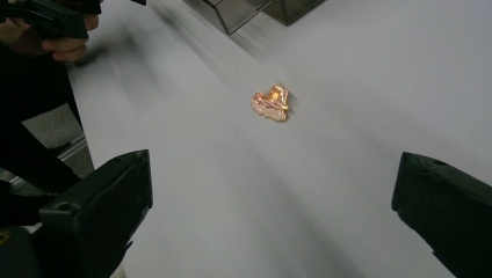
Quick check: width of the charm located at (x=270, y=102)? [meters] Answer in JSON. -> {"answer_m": 0.032}
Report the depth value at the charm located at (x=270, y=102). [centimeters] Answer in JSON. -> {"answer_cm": 21.5}
